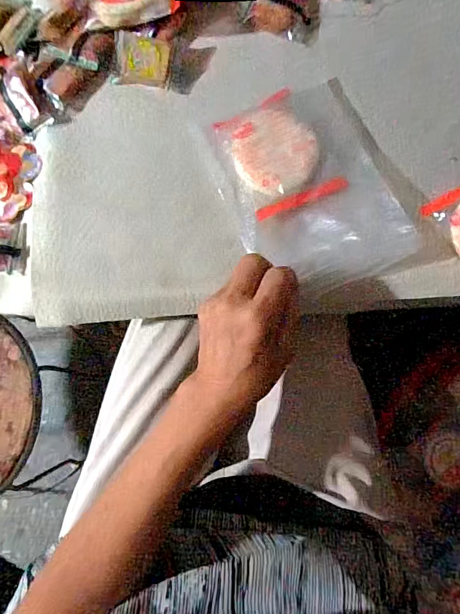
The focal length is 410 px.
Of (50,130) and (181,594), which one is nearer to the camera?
(181,594)

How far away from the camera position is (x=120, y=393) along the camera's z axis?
0.409 metres

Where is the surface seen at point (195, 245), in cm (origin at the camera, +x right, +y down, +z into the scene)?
(-3.1, -5.5, 36.6)

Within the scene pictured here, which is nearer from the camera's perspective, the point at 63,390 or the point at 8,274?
the point at 8,274

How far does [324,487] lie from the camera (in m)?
0.382

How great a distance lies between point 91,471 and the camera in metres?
0.400

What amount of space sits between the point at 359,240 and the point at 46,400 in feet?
2.184

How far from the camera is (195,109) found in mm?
382

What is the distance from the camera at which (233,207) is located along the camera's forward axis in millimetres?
366

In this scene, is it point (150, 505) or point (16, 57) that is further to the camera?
point (16, 57)

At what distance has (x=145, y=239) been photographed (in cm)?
36.9

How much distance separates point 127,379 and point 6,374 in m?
0.211

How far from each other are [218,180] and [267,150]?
0.052 metres

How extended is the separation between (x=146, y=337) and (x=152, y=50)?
0.893 feet

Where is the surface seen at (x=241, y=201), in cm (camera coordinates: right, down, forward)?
(1.0, -9.5, 36.5)

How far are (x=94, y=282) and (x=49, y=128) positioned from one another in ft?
0.520

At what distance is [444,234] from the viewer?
0.352 meters

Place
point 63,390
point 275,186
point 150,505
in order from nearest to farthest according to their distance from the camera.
point 150,505 → point 275,186 → point 63,390

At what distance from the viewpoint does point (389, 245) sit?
0.346 m

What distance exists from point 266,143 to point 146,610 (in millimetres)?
375

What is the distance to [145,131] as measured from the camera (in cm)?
38.6

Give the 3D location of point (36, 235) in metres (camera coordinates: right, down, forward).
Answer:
(-0.176, -0.065, 0.369)

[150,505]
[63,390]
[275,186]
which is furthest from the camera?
[63,390]
